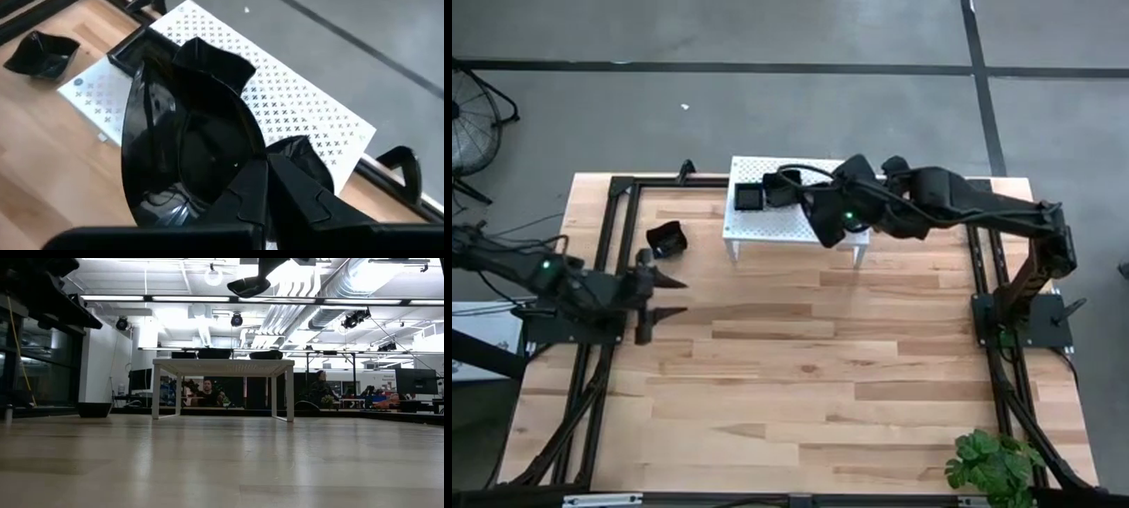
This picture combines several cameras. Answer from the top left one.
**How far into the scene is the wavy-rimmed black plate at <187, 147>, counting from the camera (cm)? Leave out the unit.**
14.2

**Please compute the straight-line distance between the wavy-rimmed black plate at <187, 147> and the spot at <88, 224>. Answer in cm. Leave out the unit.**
33.3

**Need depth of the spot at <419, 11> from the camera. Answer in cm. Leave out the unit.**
201.7

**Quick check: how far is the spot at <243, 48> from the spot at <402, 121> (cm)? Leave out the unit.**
158.1

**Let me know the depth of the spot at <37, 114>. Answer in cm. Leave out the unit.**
47.1

